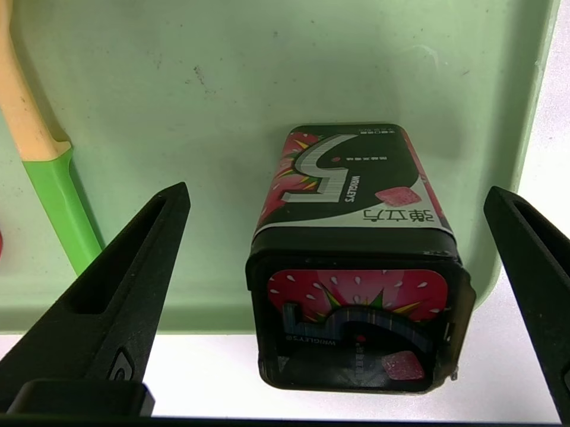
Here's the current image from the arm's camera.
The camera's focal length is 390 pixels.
The depth of the spot at (115, 175) is 16.1 cm.
The depth of the black carton @ (355, 261) is 7.0 cm.
The depth of the spot at (238, 72) is 13.6 cm.
The depth of the spot at (379, 39) is 12.6 cm.
